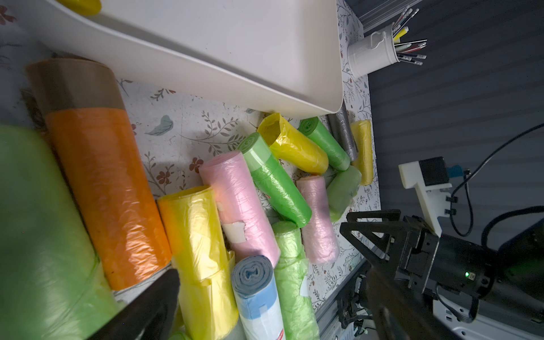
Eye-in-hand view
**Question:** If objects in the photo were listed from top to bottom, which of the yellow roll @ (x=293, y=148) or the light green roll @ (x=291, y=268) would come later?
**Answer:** the light green roll

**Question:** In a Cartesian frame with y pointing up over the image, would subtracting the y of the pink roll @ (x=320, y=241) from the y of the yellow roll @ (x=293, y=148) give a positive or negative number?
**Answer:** positive

